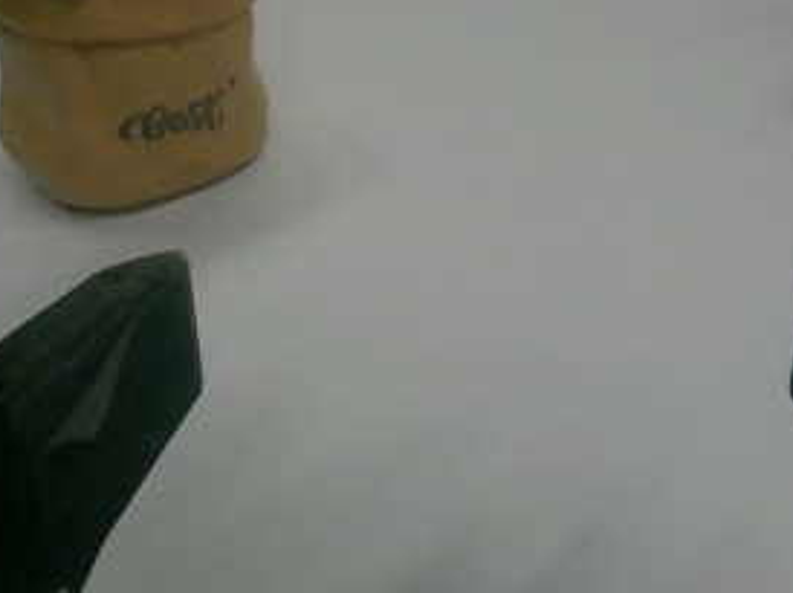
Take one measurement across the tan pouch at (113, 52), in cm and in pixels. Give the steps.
True span ~ 7.3 cm
Opposite edges: (0, 73), (253, 28)
Apparent span = sqrt((253 - 0)**2 + (73 - 28)**2) = 257 px
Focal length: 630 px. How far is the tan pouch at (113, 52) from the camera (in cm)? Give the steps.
Depth = focal length * true span / apparent span = 630 * 7.3 / 257 = 17.9 cm
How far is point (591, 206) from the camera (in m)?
0.240
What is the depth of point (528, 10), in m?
0.368
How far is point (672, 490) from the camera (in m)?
0.159
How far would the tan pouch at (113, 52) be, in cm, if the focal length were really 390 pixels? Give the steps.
Depth = focal length * true span / apparent span = 390 * 7.3 / 257 = 11.1 cm
